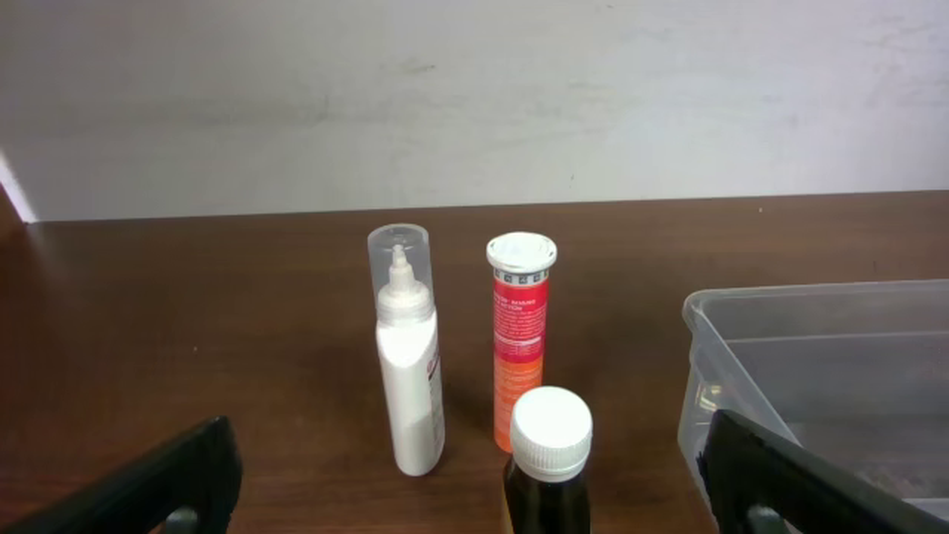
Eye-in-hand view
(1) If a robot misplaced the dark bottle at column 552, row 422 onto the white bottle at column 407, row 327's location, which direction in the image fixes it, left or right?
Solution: right
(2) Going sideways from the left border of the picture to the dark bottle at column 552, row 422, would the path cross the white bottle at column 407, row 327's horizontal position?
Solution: yes
